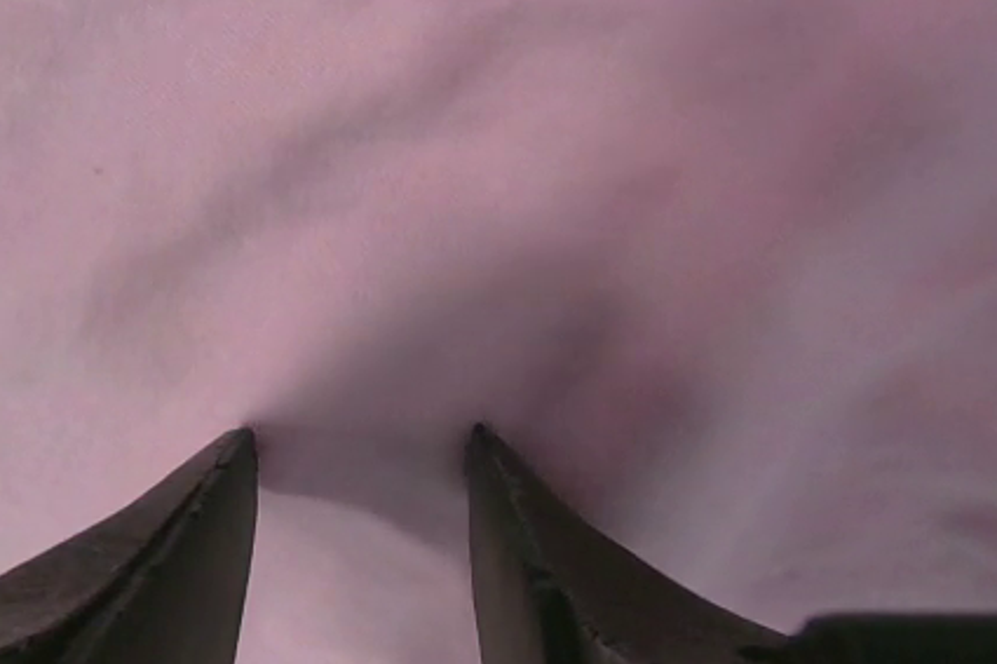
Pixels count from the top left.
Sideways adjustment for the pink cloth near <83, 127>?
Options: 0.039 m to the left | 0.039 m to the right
0.039 m to the left
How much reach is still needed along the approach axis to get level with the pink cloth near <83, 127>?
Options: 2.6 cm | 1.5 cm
2.6 cm
